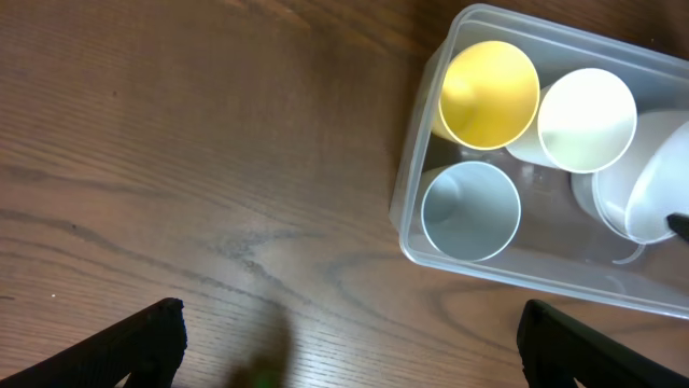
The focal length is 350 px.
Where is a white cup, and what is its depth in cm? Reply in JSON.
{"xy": [575, 140], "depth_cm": 27.7}
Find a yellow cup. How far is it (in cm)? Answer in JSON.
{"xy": [491, 87], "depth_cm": 29.3}
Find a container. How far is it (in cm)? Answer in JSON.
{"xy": [567, 258], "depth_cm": 36.5}
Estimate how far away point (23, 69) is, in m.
0.302
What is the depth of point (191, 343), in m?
0.341
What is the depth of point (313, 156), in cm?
33.2
